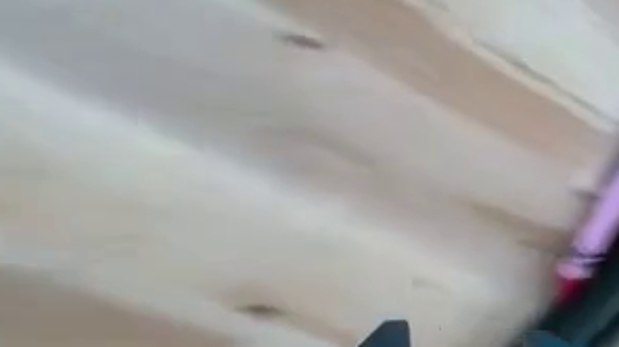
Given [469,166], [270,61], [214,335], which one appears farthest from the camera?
[214,335]

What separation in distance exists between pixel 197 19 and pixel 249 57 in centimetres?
1.5

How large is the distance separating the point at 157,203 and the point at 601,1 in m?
0.13

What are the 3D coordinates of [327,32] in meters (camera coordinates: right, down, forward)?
(0.005, -0.035, 0.177)

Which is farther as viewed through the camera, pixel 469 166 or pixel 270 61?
pixel 469 166

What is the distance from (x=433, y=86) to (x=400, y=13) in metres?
0.02

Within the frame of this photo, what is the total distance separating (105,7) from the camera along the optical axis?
170 mm

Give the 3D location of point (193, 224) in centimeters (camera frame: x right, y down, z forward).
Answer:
(-3.2, 1.5, 20.3)

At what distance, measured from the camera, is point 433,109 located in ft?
0.62

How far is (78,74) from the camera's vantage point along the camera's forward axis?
17.8 centimetres

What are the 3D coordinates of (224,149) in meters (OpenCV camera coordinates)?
(-0.022, -0.006, 0.191)

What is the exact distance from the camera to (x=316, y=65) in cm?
18.1

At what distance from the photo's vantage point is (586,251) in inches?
8.37

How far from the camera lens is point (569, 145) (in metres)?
0.20

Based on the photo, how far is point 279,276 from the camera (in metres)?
0.21

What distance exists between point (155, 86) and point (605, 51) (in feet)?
0.40

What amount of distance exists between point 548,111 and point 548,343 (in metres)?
0.12

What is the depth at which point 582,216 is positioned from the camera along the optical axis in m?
0.21

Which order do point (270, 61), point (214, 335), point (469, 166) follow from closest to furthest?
point (270, 61), point (469, 166), point (214, 335)

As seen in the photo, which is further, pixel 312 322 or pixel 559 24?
pixel 312 322

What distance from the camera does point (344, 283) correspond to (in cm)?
21.9

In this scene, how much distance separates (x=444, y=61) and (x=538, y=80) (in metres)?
0.03

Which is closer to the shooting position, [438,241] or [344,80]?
[344,80]
